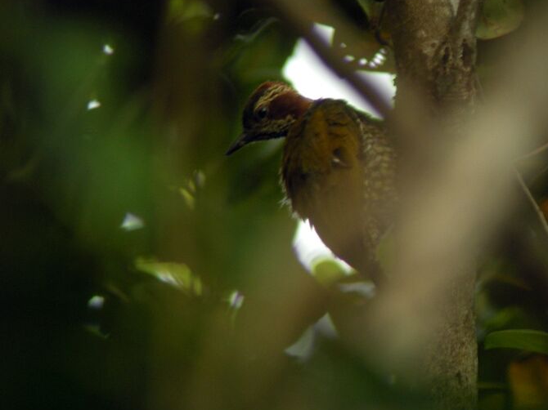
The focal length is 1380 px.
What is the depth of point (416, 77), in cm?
63.9
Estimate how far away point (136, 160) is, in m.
0.458
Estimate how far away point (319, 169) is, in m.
0.829
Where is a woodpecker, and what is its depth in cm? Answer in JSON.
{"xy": [330, 168], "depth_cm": 83.7}
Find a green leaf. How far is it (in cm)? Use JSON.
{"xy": [527, 341], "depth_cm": 68.4}
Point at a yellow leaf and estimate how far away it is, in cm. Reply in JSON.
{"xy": [534, 381], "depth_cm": 69.2}
